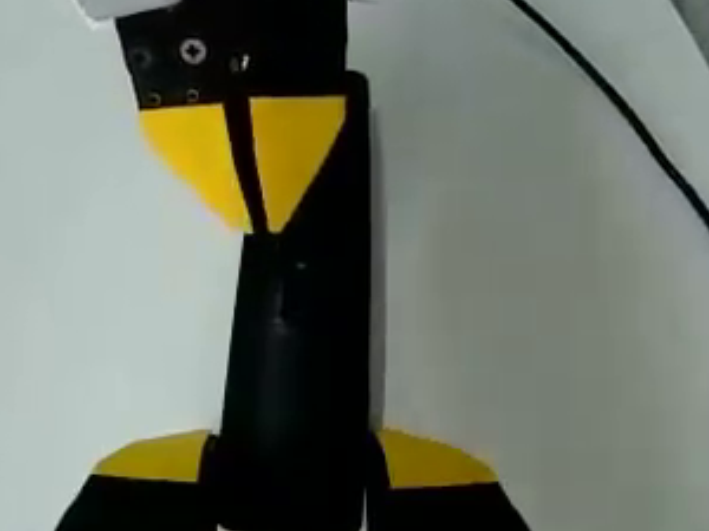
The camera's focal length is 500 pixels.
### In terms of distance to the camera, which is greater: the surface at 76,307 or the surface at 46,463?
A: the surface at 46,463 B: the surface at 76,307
B: the surface at 76,307

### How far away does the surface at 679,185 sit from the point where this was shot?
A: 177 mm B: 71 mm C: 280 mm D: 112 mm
A: 177 mm

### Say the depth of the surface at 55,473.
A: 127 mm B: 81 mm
A: 127 mm

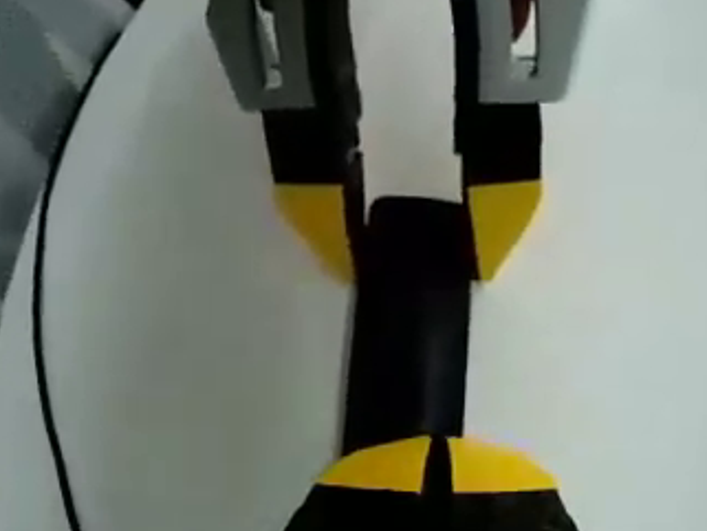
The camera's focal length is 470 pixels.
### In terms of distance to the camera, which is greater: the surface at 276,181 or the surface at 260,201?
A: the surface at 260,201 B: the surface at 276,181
A: the surface at 260,201

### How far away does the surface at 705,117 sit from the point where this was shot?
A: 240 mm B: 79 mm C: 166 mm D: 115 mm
C: 166 mm

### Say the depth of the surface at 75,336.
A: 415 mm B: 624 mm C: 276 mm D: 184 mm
D: 184 mm

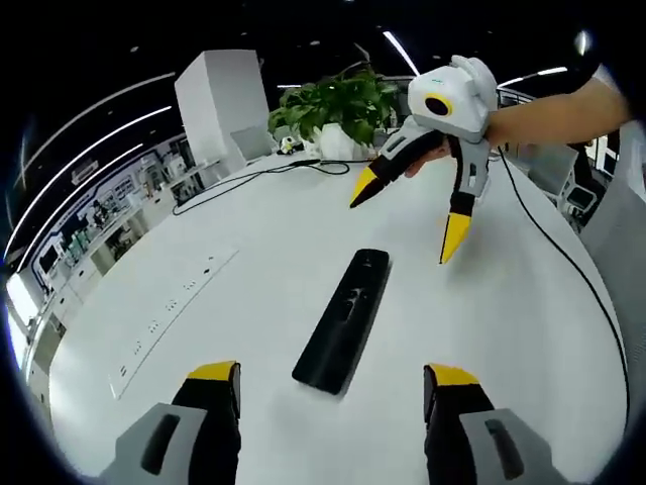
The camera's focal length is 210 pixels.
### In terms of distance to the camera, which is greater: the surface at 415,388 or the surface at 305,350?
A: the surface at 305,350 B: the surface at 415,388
A: the surface at 305,350

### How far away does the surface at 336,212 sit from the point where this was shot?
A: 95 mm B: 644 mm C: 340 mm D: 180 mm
C: 340 mm

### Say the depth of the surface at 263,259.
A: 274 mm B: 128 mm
A: 274 mm

